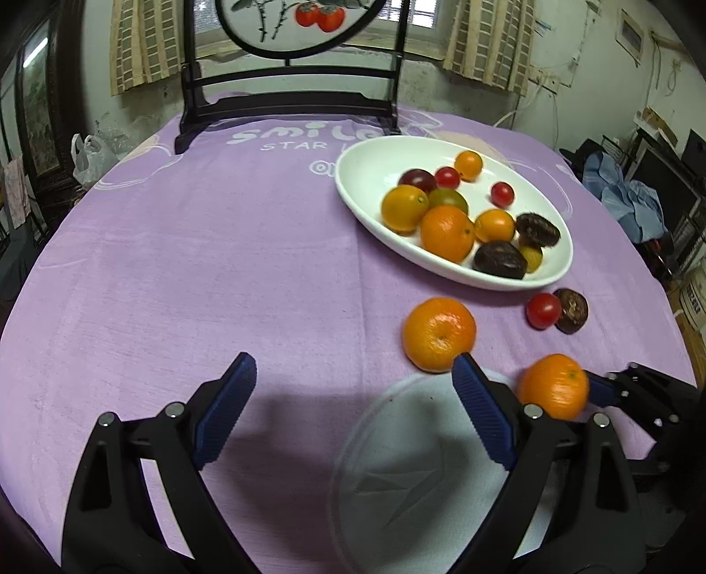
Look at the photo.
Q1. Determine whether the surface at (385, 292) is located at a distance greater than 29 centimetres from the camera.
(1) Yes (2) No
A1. (2) No

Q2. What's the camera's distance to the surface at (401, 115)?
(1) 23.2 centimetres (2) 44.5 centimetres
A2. (2) 44.5 centimetres

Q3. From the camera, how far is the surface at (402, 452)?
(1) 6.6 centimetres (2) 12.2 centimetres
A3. (2) 12.2 centimetres

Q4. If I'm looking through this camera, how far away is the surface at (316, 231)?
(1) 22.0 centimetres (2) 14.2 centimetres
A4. (1) 22.0 centimetres

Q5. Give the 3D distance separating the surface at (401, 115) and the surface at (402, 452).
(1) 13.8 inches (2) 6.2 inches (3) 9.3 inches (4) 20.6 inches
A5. (4) 20.6 inches

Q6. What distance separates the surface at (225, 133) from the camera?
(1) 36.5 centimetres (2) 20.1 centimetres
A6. (1) 36.5 centimetres

